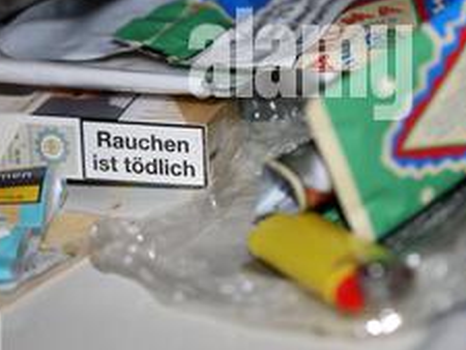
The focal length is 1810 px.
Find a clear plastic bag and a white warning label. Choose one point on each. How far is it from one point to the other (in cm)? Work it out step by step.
Clear plastic bag: pixel (442, 232), depth ≈ 56.9 cm
White warning label: pixel (143, 154), depth ≈ 62.0 cm
Offset in the image plane ≈ 10.1 cm
Depth offset = 62.0 - 56.9 = 5.1 cm
Straight-line distance = √(offset in the image plane² + depth offset²) = √(10.1² + 5.1²) = 11.3 cm
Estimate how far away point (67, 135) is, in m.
0.62
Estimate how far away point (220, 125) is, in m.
0.63
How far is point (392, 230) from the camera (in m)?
0.57
